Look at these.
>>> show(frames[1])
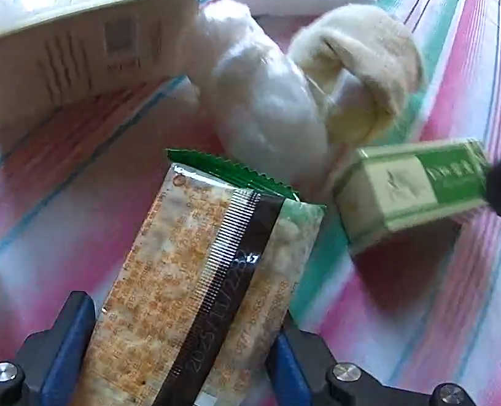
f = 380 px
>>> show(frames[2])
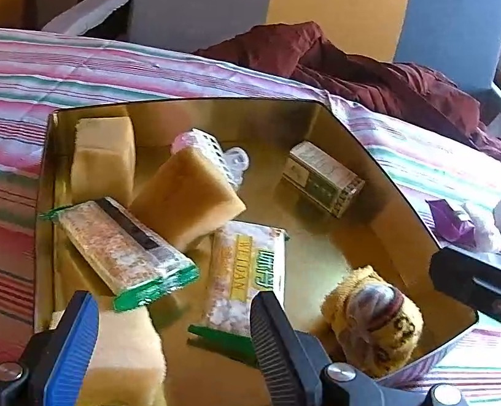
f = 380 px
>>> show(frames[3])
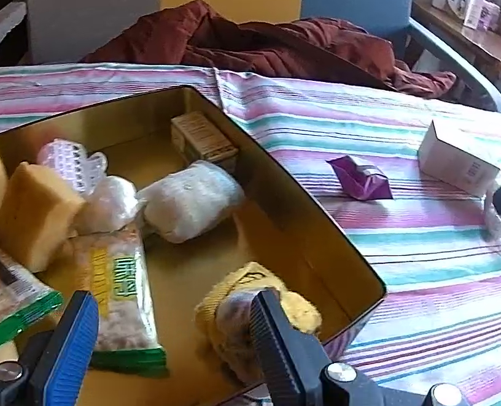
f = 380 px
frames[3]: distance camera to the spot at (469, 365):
24.6 cm.
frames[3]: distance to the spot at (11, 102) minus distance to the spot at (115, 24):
-47.7 cm.
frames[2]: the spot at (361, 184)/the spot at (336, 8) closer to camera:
The spot at (361, 184).
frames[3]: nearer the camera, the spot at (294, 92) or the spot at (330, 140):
The spot at (330, 140).
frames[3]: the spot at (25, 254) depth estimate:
22.7 cm.
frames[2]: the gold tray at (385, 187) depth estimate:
32.1 cm.
